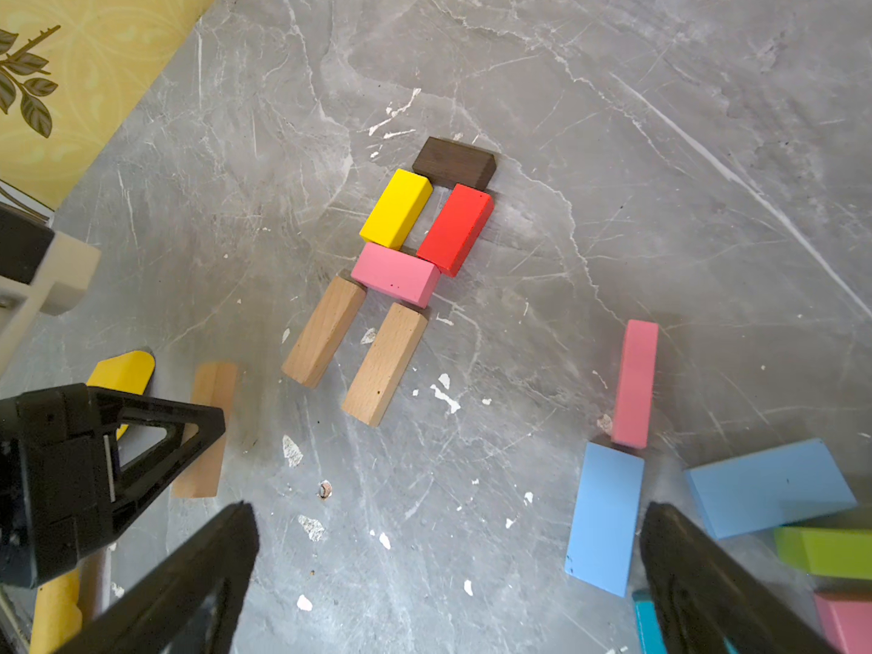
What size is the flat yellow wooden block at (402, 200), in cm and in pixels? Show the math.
Real size ≈ 6.0 cm
Opposite edges: (377, 244), (418, 174)
Size in pixels = √((418 - 377)² + (244 - 174)²) = 81 px
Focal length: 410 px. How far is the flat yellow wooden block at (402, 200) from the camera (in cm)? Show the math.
Distance = focal length × real size / size in pixels = 410 × 6.0 / 81 = 30.4 cm
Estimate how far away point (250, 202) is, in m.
0.380
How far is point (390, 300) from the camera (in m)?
0.301
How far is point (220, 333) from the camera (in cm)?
33.3
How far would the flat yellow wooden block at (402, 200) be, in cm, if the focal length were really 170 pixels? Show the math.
Distance = focal length × real size / size in pixels = 170 × 6.0 / 81 = 12.6 cm
